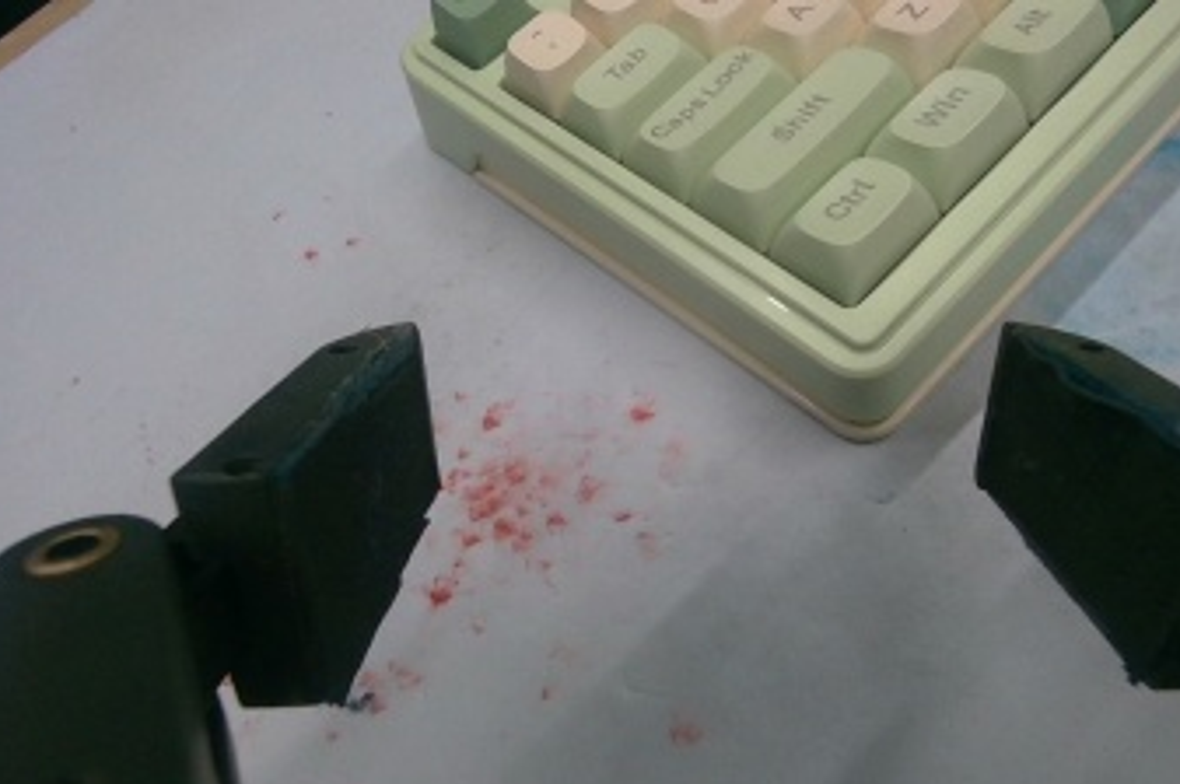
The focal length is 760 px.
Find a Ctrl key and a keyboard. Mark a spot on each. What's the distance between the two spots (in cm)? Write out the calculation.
Ctrl key: pixel (866, 218), depth ≈ 11.7 cm
Keyboard: pixel (824, 166), depth ≈ 12.7 cm
Gap across the image ≈ 1.2 cm
Depth gap = 12.7 - 11.7 = 1.0 cm
Straight-line distance = sqrt(gap across the image^2 + depth gap^2) = sqrt(1.2^2 + 1.0^2) = 1.6 cm
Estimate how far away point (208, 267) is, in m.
0.21
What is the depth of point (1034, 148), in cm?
12.3
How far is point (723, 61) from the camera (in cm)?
14.1
